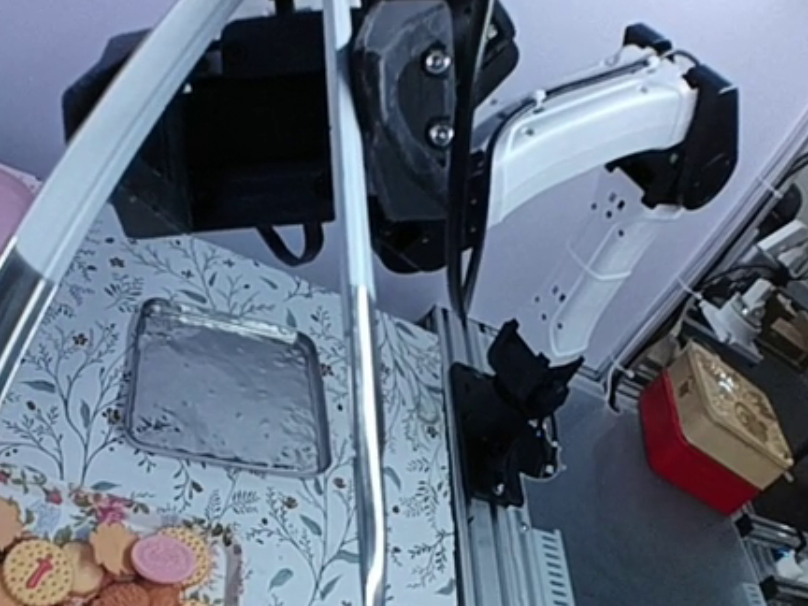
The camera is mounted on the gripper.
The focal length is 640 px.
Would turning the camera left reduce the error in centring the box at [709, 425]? No
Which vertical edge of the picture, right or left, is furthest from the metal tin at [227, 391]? Right
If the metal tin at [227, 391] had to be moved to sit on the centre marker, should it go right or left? Right
